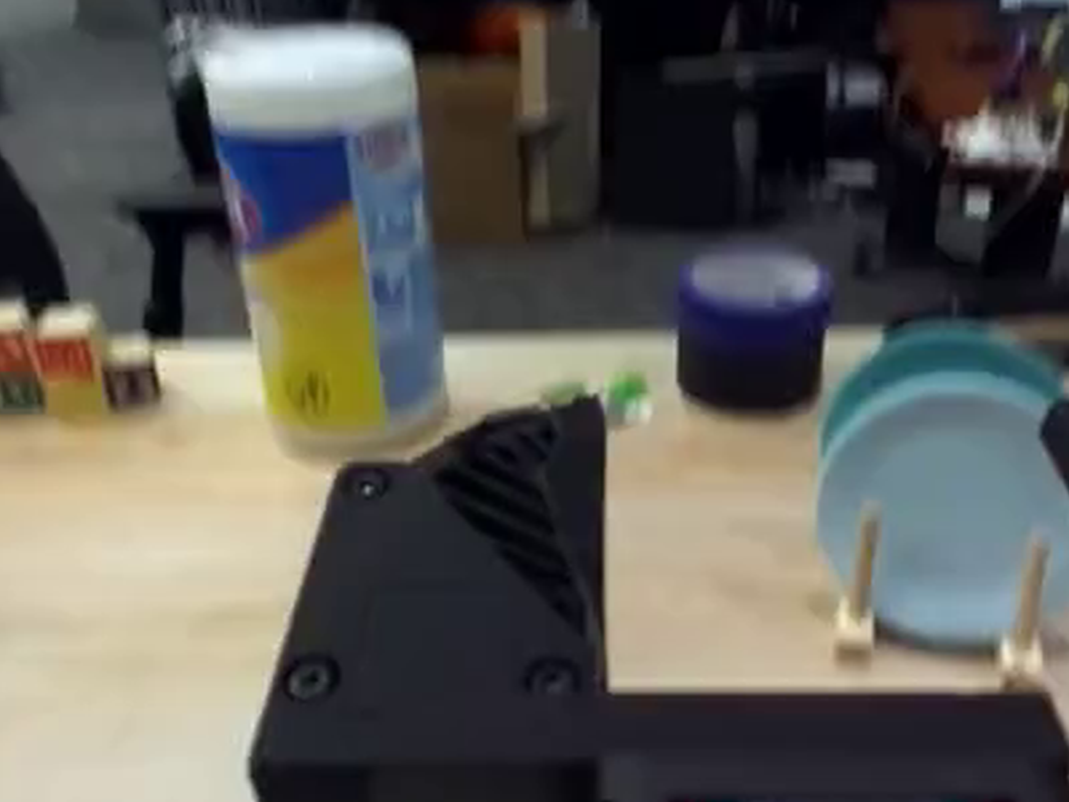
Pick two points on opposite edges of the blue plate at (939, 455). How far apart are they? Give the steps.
Physical size ≈ 12.4 cm
Opposite edges: (911, 377), (984, 645)
Apparent size = √((984 - 911)² + (645 - 377)²) = 278 px
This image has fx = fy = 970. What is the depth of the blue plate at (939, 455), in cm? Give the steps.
Depth = focal length · physical size / apparent size = 970 · 12.4 / 278 = 43.3 cm
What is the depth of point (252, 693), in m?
0.414
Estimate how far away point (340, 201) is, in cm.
49.9
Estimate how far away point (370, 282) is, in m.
0.525
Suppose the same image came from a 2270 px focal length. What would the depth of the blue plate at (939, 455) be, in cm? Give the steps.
Depth = focal length · physical size / apparent size = 2270 · 12.4 / 278 = 101.3 cm
